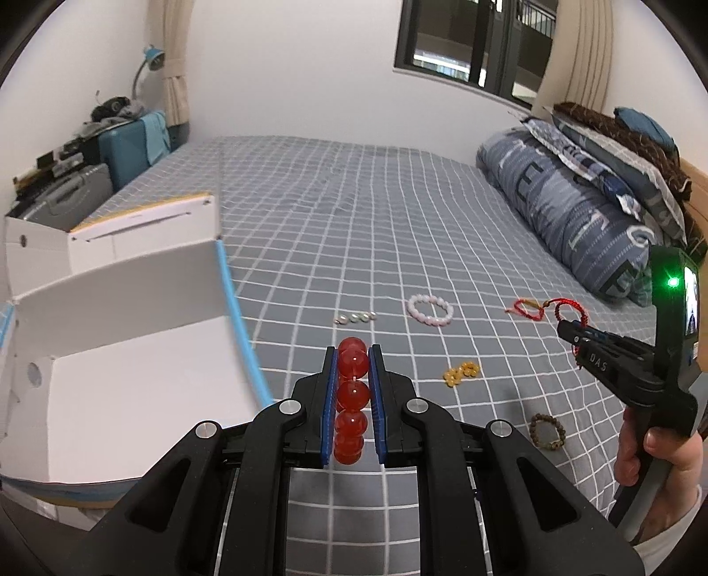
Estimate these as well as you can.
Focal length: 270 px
What distance is there between the surface at 562,174 and the grey checked bedspread at 354,222? Tell me briefly.
Answer: roughly 69.6 centimeters
Is the grey checked bedspread at 354,222 at a shallower depth than the surface at 256,122? True or false?
Answer: True
Is the surface at 398,200 or the surface at 277,327 the nearer one? Answer in a sentence.
Answer: That's the surface at 277,327.
What is the depth value of the surface at 370,189? Answer in a sentence.
Answer: That's 81.1 centimeters.
